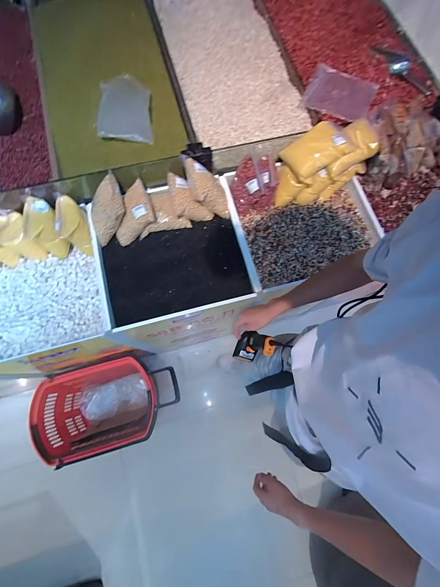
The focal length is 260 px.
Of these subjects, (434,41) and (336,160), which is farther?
(434,41)

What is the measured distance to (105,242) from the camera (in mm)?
762

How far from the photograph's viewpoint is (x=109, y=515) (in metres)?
1.26

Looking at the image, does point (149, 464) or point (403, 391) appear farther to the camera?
point (149, 464)

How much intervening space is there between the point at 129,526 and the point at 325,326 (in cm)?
145.1

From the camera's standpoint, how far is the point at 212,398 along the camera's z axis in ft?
4.68

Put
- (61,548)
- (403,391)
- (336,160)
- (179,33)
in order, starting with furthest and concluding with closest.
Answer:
(61,548) > (179,33) > (336,160) > (403,391)

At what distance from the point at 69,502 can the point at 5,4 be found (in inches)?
78.21

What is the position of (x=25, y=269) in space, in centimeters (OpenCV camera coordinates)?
(-56.1, -6.9, 75.3)

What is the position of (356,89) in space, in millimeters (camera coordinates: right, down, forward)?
(394, -592, 756)

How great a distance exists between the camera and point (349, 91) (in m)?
0.76

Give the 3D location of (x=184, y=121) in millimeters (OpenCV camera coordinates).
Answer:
(-102, -499, 759)

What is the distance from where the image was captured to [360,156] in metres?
0.75

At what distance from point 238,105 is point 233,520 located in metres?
1.95

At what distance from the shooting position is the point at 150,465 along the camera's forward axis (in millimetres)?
1360

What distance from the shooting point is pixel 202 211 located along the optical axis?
0.77 m

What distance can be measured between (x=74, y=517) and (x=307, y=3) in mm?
2237

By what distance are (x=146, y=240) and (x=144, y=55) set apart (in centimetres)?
57.6

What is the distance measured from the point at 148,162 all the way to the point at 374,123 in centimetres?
65.0

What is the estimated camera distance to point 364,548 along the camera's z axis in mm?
406

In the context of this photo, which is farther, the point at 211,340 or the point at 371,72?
the point at 211,340

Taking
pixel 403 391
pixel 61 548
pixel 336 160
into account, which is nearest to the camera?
pixel 403 391

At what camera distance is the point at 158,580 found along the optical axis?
1.24 meters
